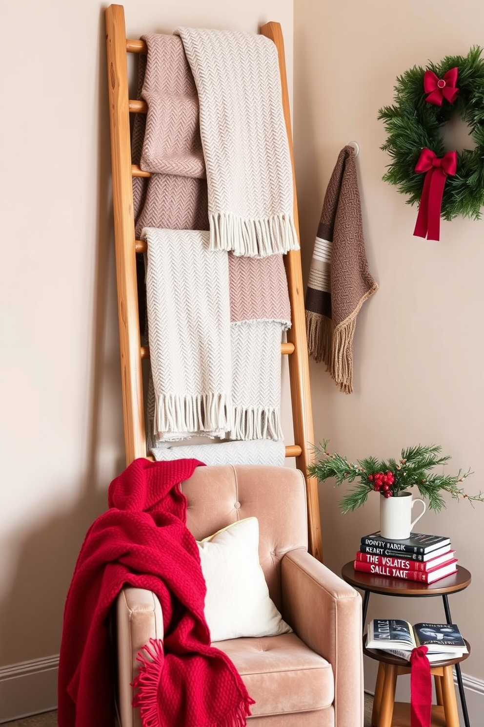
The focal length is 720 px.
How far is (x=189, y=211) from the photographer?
2096 millimetres

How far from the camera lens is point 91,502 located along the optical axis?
2121 mm

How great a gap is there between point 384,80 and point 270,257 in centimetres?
60

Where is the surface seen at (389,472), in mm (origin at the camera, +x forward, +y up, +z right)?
(1830, -276, 376)

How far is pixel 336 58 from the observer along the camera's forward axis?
225 cm

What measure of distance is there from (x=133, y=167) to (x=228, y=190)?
0.27 meters

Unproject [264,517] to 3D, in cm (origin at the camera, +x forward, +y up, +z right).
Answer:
(190, -41, 6)

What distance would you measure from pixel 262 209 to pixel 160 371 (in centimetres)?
56

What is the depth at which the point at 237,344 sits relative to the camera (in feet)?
6.98

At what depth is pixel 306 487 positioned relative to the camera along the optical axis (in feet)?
7.15

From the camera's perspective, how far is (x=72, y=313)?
207 centimetres

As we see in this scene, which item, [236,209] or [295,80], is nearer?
[236,209]

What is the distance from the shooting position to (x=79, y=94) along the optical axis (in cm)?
204

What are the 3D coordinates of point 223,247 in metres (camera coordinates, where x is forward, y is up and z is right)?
(2.01, 0.32, -0.05)

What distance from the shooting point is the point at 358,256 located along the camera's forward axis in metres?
2.13

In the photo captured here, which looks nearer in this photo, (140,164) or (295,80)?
(140,164)

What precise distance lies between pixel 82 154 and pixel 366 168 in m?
0.83

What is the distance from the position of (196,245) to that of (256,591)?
94 centimetres

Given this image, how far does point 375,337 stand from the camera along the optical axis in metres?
2.15

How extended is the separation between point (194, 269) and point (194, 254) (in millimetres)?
41

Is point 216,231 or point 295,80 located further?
point 295,80
